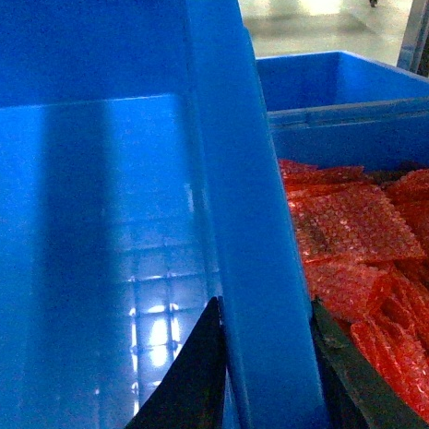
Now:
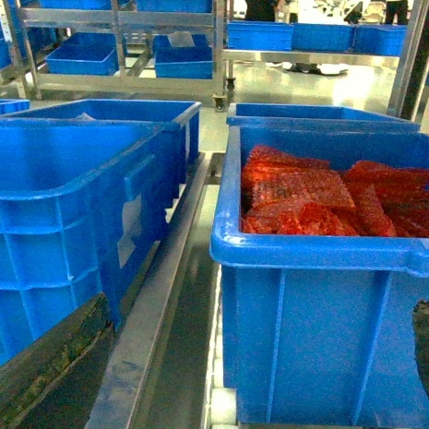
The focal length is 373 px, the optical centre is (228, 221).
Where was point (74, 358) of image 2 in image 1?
on the gripper
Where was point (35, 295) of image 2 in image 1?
out of view
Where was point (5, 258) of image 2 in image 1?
out of view
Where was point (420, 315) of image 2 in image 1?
on the gripper
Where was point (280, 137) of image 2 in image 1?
[296, 137]
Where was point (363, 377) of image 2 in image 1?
out of view
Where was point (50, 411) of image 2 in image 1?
on the gripper
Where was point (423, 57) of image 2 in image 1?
out of view
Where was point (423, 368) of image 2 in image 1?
on the gripper
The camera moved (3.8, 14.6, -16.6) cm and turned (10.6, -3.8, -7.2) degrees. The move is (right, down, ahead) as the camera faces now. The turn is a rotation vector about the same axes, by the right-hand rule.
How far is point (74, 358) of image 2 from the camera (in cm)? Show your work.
Same point in image 1: it moves with the camera, so can't triangulate
Depth: about 7.9 cm
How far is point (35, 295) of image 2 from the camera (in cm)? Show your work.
Same point in image 1: out of view, so can't triangulate
Depth: about 29.6 cm
